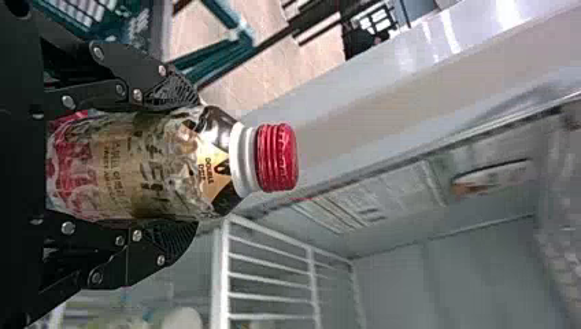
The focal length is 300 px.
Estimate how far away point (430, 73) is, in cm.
19.1
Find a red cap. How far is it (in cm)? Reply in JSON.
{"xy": [277, 161], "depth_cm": 13.0}
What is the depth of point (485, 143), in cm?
24.3
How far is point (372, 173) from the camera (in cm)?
26.7
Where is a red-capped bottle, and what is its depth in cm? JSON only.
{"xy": [174, 165], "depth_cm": 12.6}
